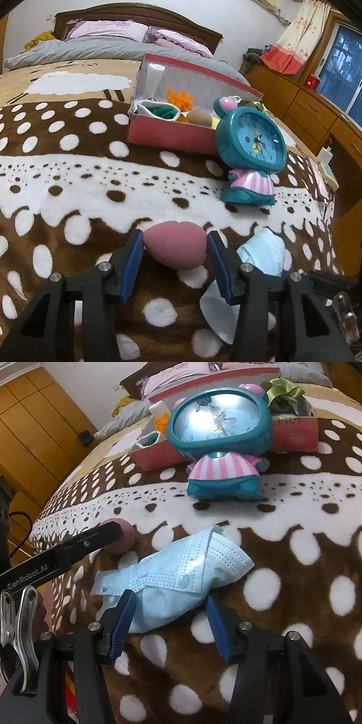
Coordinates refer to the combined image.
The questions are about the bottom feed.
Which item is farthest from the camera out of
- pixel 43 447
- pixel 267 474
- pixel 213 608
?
pixel 43 447

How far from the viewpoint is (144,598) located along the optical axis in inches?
4.62

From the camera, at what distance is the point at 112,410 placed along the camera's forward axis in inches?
73.63

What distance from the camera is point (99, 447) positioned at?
2.901ft

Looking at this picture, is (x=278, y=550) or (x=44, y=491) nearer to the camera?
(x=278, y=550)

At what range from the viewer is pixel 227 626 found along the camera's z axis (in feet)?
0.251

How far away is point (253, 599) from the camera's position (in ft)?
0.344

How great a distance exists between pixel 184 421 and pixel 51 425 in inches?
104.57

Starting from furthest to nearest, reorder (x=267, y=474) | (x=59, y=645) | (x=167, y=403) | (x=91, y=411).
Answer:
(x=91, y=411) > (x=167, y=403) > (x=267, y=474) > (x=59, y=645)

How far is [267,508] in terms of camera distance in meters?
0.139

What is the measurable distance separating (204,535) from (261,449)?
0.098 metres

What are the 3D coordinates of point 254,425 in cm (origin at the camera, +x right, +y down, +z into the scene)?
(7.0, -10.8, 12.0)

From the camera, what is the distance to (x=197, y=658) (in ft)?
0.321

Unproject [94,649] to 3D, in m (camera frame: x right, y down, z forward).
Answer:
(-0.037, 0.047, 0.058)

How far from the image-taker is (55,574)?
88 mm

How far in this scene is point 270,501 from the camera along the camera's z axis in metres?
0.142

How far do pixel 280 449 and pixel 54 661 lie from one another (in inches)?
10.77

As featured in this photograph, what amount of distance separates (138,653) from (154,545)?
0.103 meters

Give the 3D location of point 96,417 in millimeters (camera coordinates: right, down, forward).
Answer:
(-1311, -2068, 1977)

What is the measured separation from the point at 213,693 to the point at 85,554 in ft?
0.468

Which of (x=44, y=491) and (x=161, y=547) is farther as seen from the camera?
(x=44, y=491)

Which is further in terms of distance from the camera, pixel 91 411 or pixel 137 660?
pixel 91 411

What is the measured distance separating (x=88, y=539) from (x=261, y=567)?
0.447 feet
